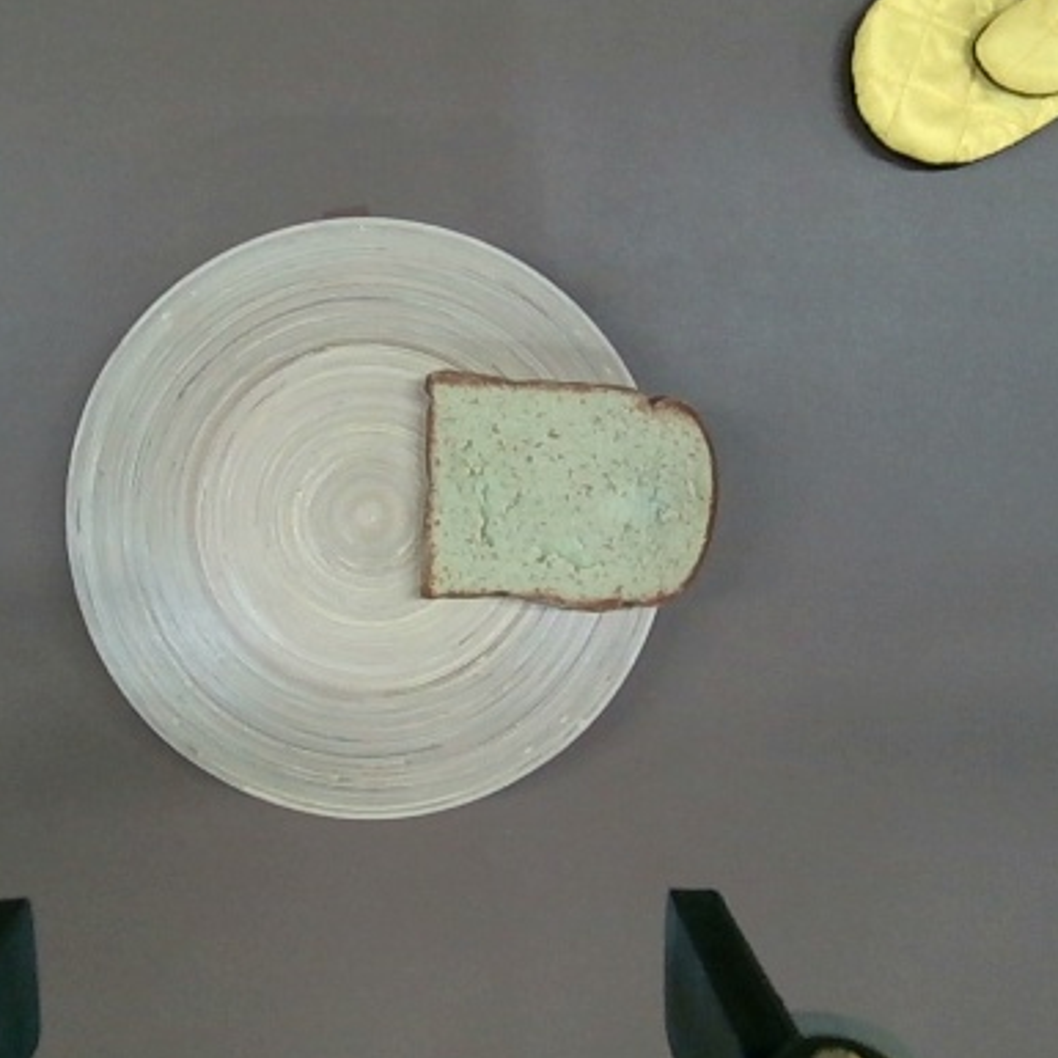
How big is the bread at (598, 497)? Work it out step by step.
Physical size ≈ 14.1 cm
Edge pixels: (428, 485), (715, 506)
Size in pixels = √((715 − 428)² + (506 − 485)²) = 288 px
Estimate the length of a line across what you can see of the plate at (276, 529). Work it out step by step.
Physical size ≈ 30.4 cm
Edge pixels: (325, 220), (382, 819)
Size in pixels = √((382 − 325)² + (819 − 220)²) = 602 px
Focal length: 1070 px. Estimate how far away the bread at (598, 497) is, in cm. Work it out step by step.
Depth = focal length × physical size / size in pixels = 1070 × 14.1 / 288 = 52.4 cm
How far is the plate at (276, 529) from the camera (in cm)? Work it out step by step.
Depth = focal length × physical size / size in pixels = 1070 × 30.4 / 602 = 54.0 cm
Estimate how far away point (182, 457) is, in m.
0.55
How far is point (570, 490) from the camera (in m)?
0.52
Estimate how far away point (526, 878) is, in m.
0.59
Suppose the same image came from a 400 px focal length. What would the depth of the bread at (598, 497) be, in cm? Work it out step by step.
Depth = focal length × physical size / size in pixels = 400 × 14.1 / 288 = 19.6 cm
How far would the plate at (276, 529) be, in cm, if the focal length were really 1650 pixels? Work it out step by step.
Depth = focal length × physical size / size in pixels = 1650 × 30.4 / 602 = 83.3 cm
